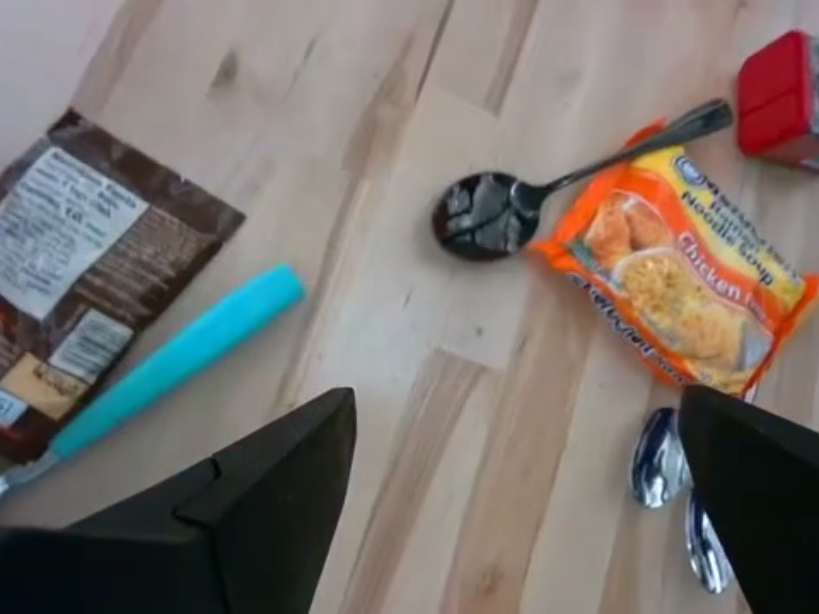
Q: sideways and vertical correction to aim the gripper at the packet at (87, 237) in mm?
A: Left 161 mm, then up 9 mm
Q: sideways and vertical correction to aim the gripper at the red-lidded tin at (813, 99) in mm?
A: Right 187 mm, then up 63 mm
Q: Robot, how far forward along the tool axis is the packet at (87, 237) from your fingertips in mm?
A: 115 mm
Q: How far forward until the jaws are level with the red-lidded tin in mm?
A: 243 mm
